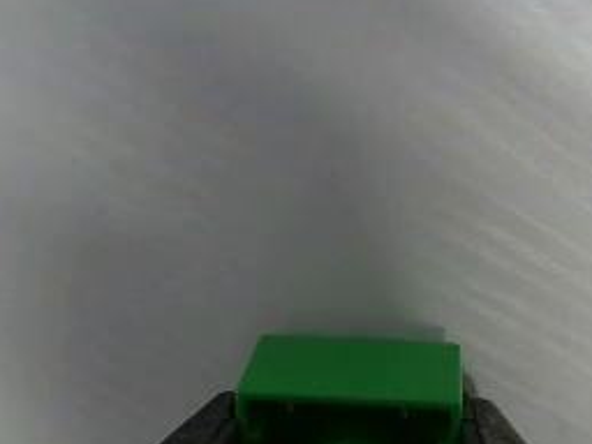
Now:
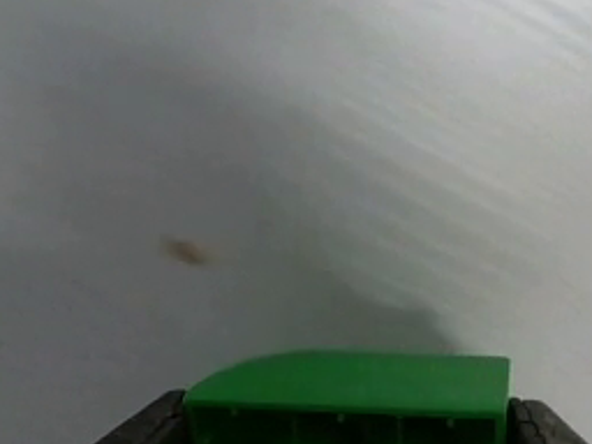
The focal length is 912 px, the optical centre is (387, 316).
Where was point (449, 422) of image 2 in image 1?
moved
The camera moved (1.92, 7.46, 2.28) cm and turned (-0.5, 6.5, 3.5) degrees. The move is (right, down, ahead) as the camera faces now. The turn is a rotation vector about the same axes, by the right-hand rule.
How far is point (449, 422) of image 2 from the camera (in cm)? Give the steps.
Same point in image 1: it moved, so can't triangulate
Depth by eye ≈ 13.2 cm
